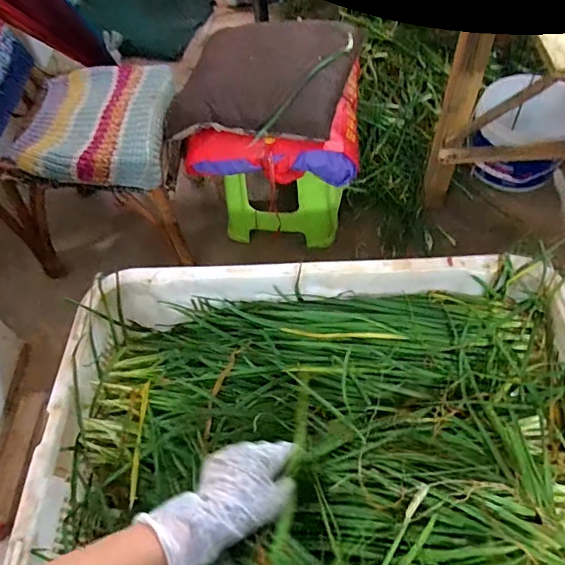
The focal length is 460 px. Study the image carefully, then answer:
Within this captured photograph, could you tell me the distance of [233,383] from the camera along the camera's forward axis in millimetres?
638

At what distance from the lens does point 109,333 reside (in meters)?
0.696

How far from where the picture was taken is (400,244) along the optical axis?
117.2 centimetres

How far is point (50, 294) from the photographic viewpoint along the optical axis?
113.7 centimetres

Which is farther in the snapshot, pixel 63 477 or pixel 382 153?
pixel 382 153

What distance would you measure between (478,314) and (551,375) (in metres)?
0.118

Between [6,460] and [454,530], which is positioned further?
[6,460]

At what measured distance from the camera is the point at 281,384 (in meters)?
0.625

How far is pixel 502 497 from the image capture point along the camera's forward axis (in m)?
0.481

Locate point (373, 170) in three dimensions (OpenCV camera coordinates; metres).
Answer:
(0.247, -0.303, 1.252)

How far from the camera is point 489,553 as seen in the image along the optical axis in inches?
17.66

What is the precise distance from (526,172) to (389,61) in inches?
19.59

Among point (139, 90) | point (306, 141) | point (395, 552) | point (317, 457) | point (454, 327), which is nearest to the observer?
point (395, 552)

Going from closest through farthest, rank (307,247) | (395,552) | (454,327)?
(395,552), (454,327), (307,247)

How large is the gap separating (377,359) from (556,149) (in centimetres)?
76.5

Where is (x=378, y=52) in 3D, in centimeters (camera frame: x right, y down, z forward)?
(27.1, -64.7, 130.0)

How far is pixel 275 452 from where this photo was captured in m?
0.483

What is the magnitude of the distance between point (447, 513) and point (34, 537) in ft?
1.481

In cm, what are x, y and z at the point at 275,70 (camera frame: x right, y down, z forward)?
(-1.6, -44.8, 98.0)

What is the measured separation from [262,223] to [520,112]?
30.53 inches

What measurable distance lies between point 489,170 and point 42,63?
71.12 inches

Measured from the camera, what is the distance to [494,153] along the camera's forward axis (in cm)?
106.7
